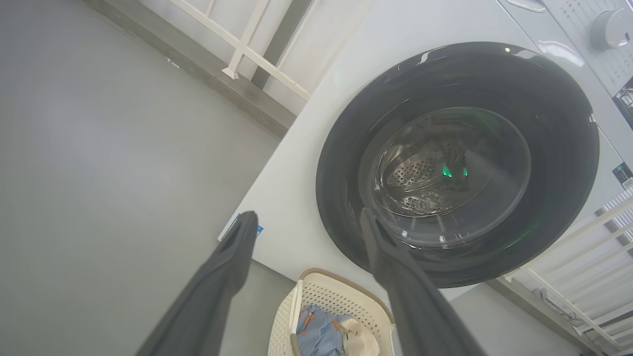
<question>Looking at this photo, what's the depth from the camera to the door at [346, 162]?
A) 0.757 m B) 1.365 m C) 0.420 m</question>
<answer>C</answer>
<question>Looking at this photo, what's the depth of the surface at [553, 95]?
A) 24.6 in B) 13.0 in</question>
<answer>B</answer>
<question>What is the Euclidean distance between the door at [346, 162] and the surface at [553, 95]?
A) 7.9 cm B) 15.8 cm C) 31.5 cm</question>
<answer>C</answer>
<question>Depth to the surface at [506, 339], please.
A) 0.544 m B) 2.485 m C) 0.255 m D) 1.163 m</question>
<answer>D</answer>
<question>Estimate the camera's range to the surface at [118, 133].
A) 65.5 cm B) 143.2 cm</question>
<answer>A</answer>
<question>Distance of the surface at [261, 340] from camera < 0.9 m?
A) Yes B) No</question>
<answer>A</answer>
